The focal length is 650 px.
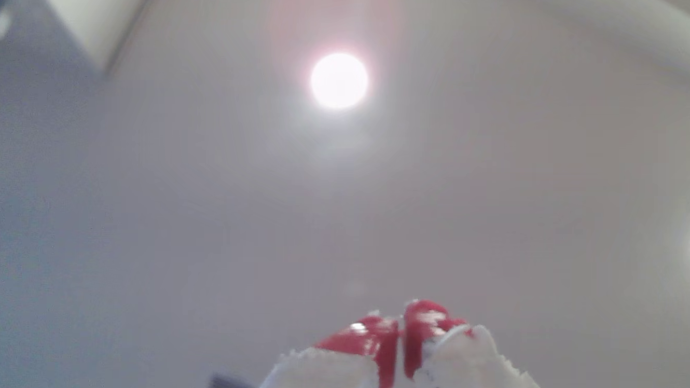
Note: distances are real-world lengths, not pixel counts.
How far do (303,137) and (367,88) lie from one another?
0.103 metres

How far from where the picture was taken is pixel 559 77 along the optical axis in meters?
0.822

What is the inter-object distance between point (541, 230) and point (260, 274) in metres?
0.353

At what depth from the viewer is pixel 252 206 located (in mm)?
772

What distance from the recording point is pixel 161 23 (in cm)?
81.5

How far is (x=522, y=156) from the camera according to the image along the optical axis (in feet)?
2.614

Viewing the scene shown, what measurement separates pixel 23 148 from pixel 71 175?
93 mm

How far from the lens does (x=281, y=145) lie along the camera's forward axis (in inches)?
31.01

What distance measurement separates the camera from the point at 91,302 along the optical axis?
2.433 feet

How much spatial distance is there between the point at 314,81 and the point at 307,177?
12.5cm

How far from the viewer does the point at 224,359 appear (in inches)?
28.94

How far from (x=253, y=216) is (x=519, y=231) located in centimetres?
32.8

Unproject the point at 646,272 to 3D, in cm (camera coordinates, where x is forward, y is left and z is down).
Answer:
(77.4, -40.7, 10.6)

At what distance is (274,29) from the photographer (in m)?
0.817

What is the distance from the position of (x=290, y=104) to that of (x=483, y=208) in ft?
0.896

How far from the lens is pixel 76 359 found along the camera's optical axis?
726 mm

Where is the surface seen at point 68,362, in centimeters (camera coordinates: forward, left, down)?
(72.5, 35.3, 21.7)

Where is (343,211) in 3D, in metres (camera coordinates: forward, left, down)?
(0.775, 0.002, 0.022)
